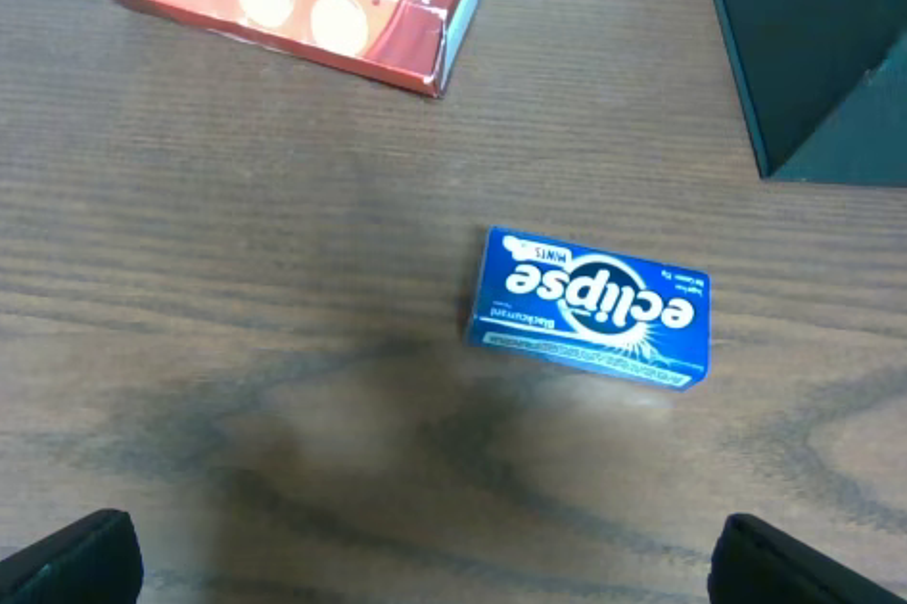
If the gripper has to get away from the red snack box @ x=380, y=27, which way should it move vertically in the image, down or up?

down

Compared with the blue mint box @ x=597, y=311, is the red snack box @ x=380, y=27 on the right or the left in the picture?

left

